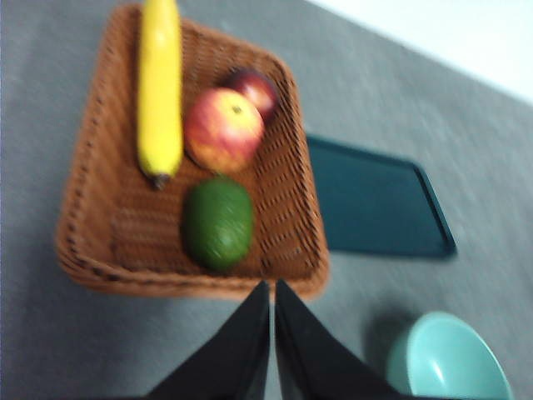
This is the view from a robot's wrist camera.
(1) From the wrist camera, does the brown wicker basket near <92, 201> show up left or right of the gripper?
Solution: left
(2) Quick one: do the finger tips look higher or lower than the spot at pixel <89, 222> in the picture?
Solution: lower
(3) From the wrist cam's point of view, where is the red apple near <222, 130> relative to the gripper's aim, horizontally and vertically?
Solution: 4.4 cm to the left / 1.4 cm up
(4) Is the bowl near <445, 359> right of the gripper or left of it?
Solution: right
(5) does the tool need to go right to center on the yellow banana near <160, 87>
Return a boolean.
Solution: false
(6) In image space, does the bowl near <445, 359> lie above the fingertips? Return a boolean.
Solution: false
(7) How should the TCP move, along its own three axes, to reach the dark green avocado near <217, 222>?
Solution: 4.2 cm to the left / 4.4 cm down / 15.5 cm forward
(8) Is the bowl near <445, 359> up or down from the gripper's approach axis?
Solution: down
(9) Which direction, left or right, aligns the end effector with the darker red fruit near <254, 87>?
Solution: left
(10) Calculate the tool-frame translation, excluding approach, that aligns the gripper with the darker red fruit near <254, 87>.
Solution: 1.9 cm to the left / 4.5 cm up
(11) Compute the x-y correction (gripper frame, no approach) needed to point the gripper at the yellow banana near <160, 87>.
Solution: 10.0 cm to the left / 4.7 cm up
